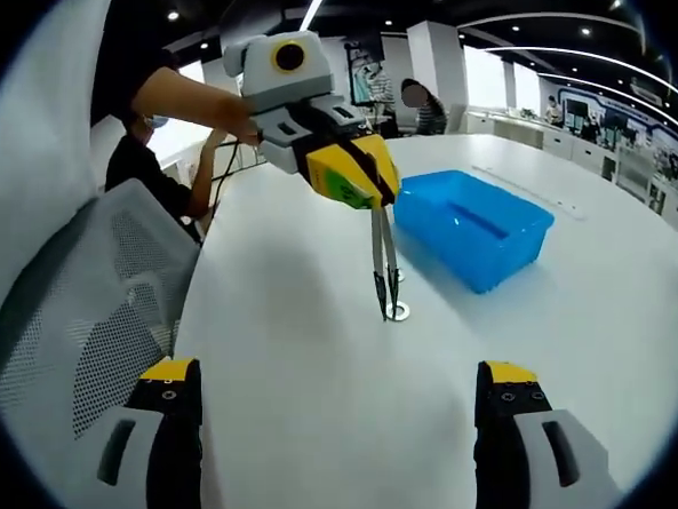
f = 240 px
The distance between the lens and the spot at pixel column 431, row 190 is 300 millimeters.
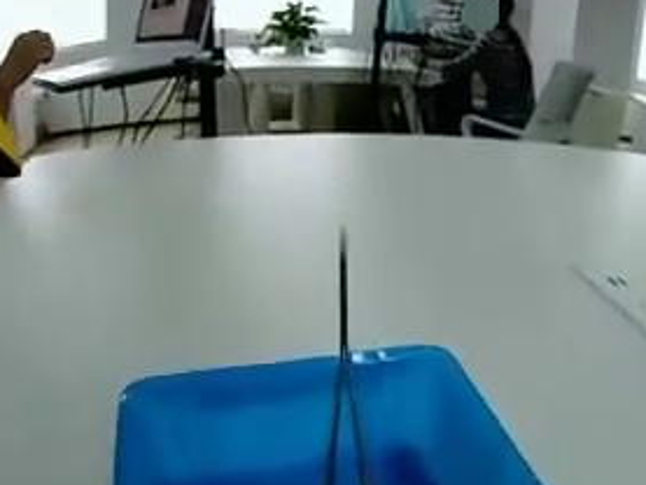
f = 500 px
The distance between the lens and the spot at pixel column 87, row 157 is 647 millimeters.
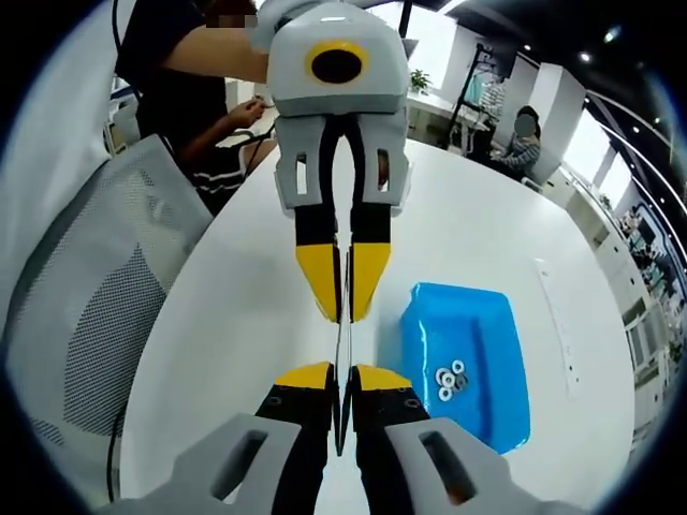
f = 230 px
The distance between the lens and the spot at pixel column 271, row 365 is 185 millimeters.
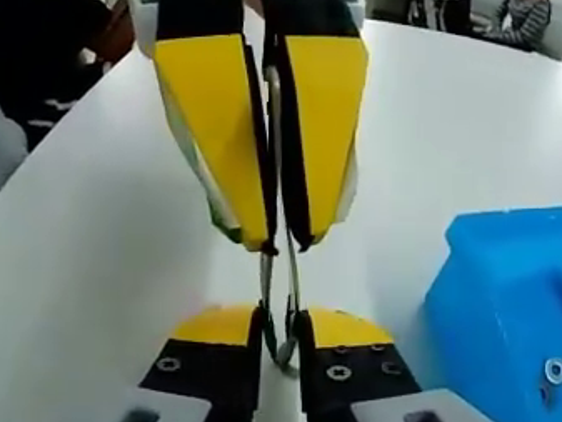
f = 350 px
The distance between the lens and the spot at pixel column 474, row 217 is 135 millimeters.
